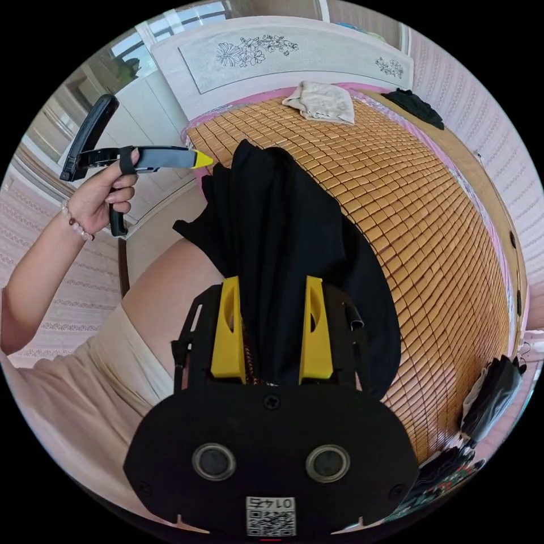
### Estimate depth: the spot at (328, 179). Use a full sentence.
The z-distance from the camera to the spot at (328, 179) is 312 mm.

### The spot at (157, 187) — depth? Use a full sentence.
The distance from the camera to the spot at (157, 187) is 912 mm.

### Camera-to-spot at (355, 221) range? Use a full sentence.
Looking through the camera, the spot at (355, 221) is about 288 mm away.

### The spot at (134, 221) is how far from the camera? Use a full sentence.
Relative to the camera, the spot at (134, 221) sits at a depth of 1006 mm.

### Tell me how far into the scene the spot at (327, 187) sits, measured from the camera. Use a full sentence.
Along the camera's viewing axis, the spot at (327, 187) is 308 mm out.

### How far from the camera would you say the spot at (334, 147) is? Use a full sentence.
The spot at (334, 147) sits 341 mm from the camera.

